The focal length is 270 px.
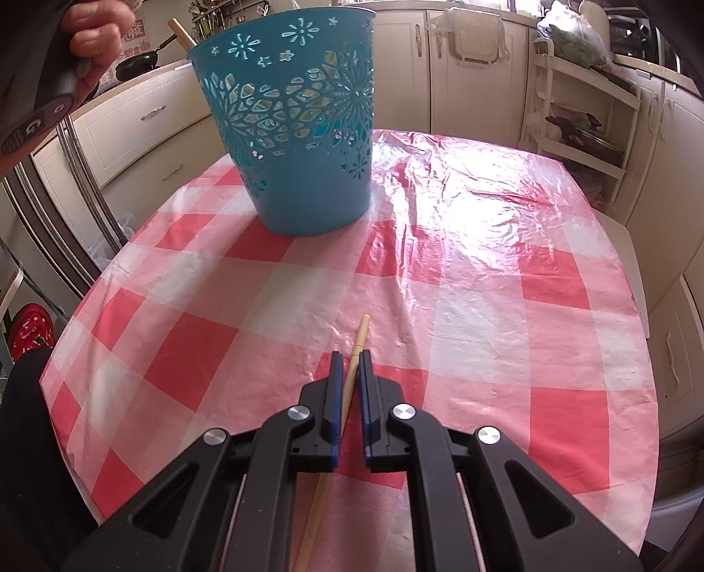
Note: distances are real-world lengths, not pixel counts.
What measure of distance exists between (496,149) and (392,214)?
0.214m

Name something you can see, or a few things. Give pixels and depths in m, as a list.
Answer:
- checked tablecloth (484,273): 0.157 m
- blue basket (304,131): 0.133 m
- red-and-white checked worktop (462,273): 0.158 m

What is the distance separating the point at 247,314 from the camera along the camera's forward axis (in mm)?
156

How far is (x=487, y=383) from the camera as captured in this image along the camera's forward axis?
0.112m

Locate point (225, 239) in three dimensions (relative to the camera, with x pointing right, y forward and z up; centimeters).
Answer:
(-11.0, 21.2, 4.8)

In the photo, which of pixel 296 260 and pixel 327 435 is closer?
pixel 327 435

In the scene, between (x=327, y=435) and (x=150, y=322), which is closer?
(x=327, y=435)

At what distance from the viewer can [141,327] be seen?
158 millimetres

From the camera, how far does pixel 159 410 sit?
11.6 cm

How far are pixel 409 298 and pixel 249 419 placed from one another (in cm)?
10.8

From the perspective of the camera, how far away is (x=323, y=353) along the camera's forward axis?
0.135 metres

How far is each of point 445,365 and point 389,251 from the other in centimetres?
8.6

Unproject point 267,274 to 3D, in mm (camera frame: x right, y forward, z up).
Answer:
(-58, 178, 14)

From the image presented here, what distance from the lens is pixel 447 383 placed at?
116 millimetres

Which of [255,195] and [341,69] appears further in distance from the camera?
[255,195]

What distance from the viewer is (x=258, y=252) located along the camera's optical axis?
7.68 inches

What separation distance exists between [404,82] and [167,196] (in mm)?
1170

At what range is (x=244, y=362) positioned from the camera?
5.33 inches
